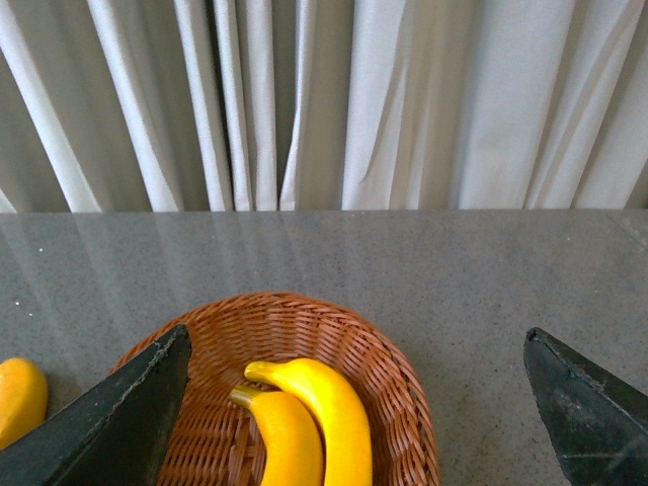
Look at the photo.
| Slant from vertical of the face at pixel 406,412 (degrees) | 25 |
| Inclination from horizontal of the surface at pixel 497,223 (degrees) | 0 |
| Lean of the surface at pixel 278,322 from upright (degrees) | 20 |
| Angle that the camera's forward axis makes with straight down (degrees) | 58 |
